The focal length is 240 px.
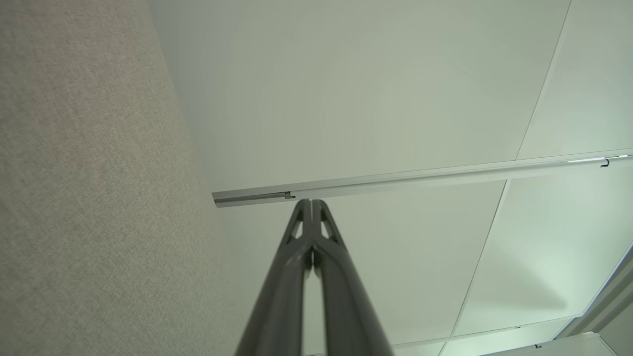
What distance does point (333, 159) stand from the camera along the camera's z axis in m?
0.766

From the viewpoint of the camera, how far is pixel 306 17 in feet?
1.835

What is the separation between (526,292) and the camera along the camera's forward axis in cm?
119.2

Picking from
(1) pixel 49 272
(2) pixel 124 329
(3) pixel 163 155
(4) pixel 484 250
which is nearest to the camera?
(1) pixel 49 272

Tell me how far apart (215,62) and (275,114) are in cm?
19.1

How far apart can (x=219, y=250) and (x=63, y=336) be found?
0.954 feet

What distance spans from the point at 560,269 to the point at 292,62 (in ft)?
5.057

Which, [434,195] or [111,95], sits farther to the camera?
[434,195]

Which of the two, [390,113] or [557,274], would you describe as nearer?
[390,113]

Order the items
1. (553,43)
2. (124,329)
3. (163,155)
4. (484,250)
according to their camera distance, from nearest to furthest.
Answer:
(124,329), (163,155), (553,43), (484,250)

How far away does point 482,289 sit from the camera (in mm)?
1145

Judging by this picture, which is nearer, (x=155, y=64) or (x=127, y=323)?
(x=127, y=323)

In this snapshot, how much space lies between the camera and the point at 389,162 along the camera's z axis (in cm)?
77.3

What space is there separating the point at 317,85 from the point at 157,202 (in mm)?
513

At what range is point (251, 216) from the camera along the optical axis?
84.4cm

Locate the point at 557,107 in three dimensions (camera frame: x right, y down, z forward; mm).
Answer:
(752, -252, 705)

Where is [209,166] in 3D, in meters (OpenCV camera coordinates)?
(-0.309, -0.066, 0.727)

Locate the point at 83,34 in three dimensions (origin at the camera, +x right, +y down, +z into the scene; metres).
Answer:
(-0.190, -0.128, 0.191)

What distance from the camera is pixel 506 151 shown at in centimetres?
76.8

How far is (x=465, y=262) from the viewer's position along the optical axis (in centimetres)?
103.5

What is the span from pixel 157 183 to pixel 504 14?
0.833 metres

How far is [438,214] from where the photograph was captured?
891mm

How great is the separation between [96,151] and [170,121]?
147mm
